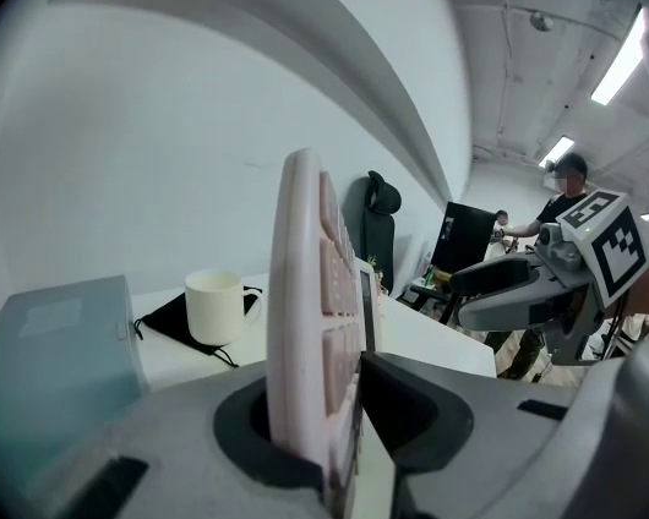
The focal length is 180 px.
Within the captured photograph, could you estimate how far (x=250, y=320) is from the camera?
32.4cm

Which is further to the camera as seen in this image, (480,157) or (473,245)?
(480,157)

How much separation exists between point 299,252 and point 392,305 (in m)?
0.498

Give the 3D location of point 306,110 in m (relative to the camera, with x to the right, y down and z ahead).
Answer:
(-0.060, -0.447, 0.468)

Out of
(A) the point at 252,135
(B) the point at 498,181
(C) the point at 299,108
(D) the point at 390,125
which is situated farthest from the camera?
(B) the point at 498,181

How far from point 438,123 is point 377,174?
0.754m

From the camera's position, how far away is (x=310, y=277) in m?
0.063

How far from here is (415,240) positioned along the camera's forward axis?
1898 millimetres

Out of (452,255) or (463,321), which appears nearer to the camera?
(463,321)

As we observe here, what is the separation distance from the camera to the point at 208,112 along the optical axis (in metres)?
0.304

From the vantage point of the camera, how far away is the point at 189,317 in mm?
225

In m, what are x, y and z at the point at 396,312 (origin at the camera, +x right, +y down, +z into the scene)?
(0.190, 0.144, 0.461)

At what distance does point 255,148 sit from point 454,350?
2.232 feet

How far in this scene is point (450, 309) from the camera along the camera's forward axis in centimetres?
135.1

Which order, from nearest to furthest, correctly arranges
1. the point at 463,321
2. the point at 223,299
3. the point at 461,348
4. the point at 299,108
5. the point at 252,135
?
the point at 463,321, the point at 223,299, the point at 461,348, the point at 252,135, the point at 299,108

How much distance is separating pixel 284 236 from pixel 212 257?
0.454 m

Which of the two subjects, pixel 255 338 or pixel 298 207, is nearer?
pixel 298 207

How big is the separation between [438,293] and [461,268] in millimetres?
304

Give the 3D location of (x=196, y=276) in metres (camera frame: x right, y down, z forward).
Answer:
(-0.193, 0.025, 0.250)

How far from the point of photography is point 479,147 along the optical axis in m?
2.912

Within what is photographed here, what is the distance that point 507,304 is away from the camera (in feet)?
0.342

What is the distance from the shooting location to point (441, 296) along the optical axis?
0.974 metres

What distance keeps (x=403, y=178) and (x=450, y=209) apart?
410 mm
